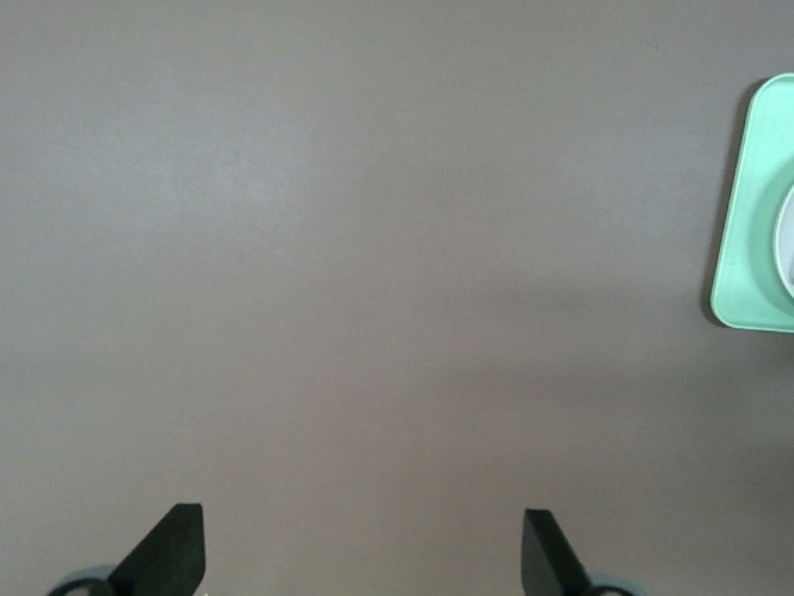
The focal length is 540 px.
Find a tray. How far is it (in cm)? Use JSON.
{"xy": [791, 126], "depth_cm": 56.6}
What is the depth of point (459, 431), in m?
0.628
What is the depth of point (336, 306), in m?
0.599
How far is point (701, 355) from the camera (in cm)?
61.6
